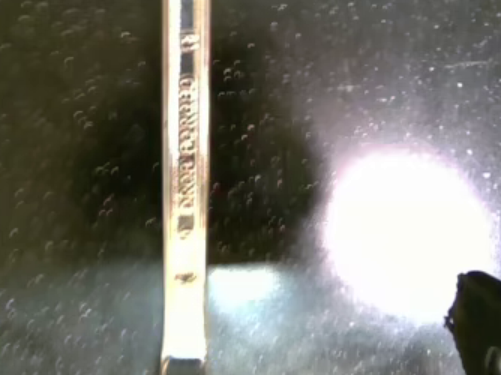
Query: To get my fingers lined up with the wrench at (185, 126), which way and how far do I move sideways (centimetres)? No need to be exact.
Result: 1 cm left.
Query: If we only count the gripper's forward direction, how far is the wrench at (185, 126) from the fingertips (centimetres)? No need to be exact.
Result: 5 cm.
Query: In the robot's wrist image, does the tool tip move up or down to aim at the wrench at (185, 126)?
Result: Up.
